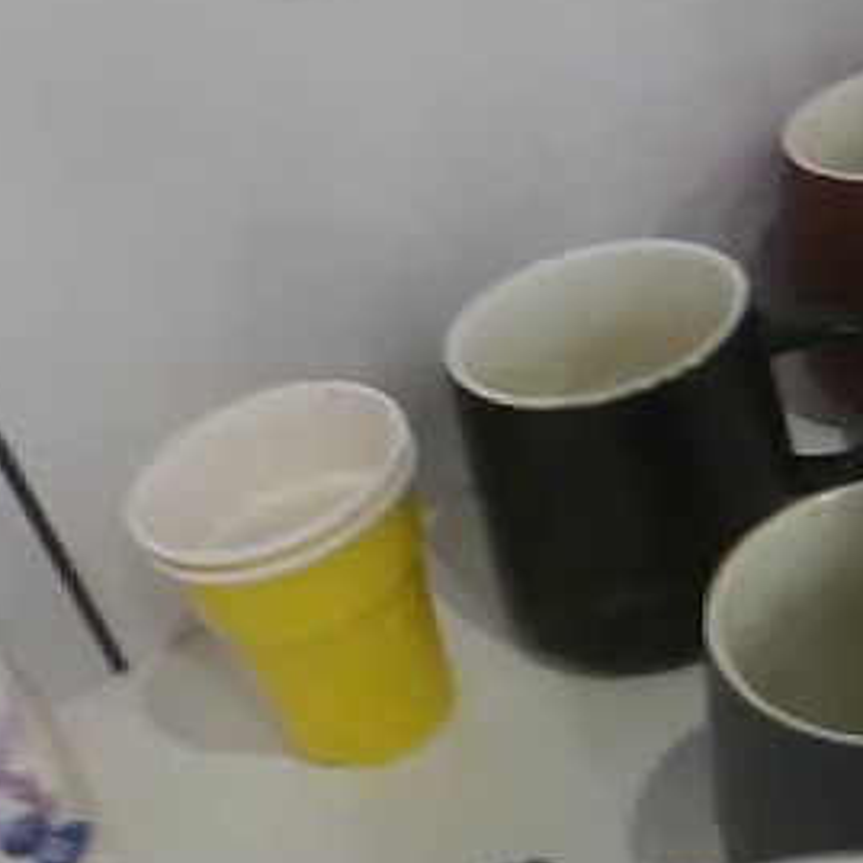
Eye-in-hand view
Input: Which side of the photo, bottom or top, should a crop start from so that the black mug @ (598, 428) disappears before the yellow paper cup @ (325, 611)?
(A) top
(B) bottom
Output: (A)
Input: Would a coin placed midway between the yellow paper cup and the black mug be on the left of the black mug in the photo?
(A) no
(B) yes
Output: (B)
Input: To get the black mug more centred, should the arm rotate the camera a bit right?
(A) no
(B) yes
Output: (B)
